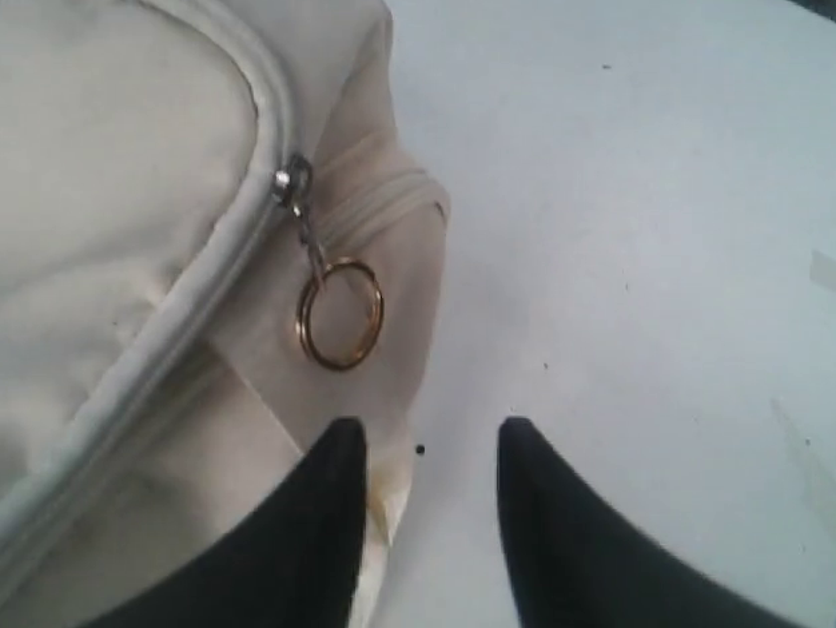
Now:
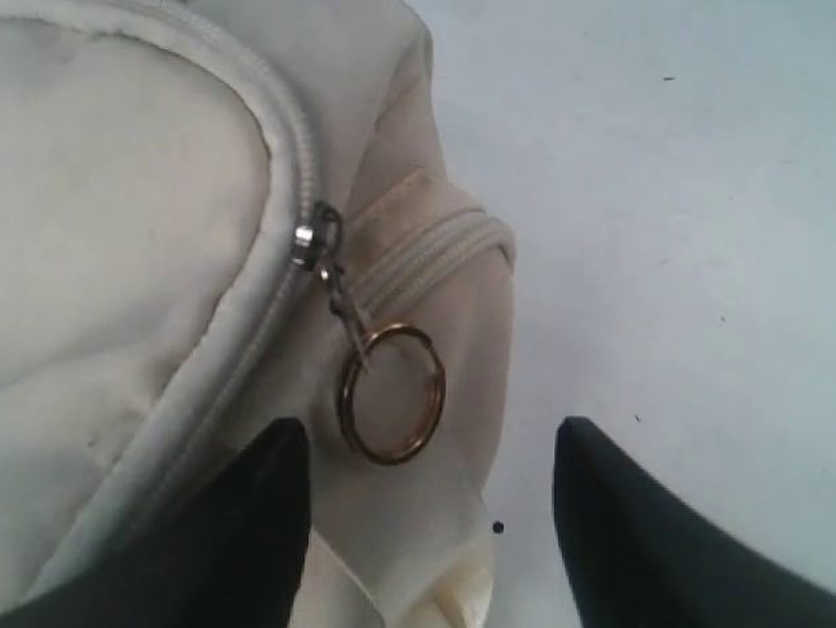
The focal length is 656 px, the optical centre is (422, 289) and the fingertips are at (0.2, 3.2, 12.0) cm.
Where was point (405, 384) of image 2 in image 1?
[351, 307]
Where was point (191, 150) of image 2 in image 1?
[194, 106]
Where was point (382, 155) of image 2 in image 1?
[345, 118]
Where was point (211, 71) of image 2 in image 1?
[212, 39]
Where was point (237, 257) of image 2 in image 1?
[228, 190]
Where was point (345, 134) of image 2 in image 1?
[317, 99]
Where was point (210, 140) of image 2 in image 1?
[209, 100]
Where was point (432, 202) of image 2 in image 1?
[383, 161]
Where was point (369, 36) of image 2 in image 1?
[339, 20]
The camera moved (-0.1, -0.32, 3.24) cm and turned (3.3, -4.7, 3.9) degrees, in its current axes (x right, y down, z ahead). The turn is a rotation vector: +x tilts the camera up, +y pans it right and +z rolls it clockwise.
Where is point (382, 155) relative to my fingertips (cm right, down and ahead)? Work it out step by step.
In image 1: (345, 118)
Lens distortion: small
With the camera's turn undone = (345, 118) rotated by (-3.3, 4.7, -3.9) degrees = (390, 162)
Parallax in x = 390 - 382 = 8 px, too small to triangulate
Depth by eye ≈ 15.3 cm
Right of the camera = (x - centre x) × depth / focal length = (382 - 422) × 15.3 / 656 = -0.9 cm
Down from the camera = (y - centre y) × depth / focal length = (155 - 289) × 15.3 / 656 = -3.1 cm
From the fingertips = (right, down, depth) - fingertips = (-0.9, -3.1, 15.3) - (0.2, 3.2, 12.0) = (-1.1, -6.3, 3.3) cm
If I closed now, would that point be between the fingertips? no
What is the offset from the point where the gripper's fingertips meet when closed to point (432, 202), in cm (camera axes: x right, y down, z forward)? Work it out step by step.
In image 1: (383, 161)
Lens distortion: small
With the camera's turn undone = (383, 161) rotated by (-3.3, 4.7, -3.9) degrees = (430, 201)
Parallax in x = 430 - 432 = -2 px, too small to triangulate
Depth by eye ≈ 15.4 cm
Right of the camera = (x - centre x) × depth / focal length = (432 - 422) × 15.4 / 656 = 0.2 cm
Down from the camera = (y - centre y) × depth / focal length = (202 - 289) × 15.4 / 656 = -2.0 cm
From the fingertips = (right, down, depth) - fingertips = (0.2, -2.0, 15.4) - (0.2, 3.2, 12.0) = (0.0, -5.2, 3.4) cm
If I closed now, would that point be between the fingertips? no
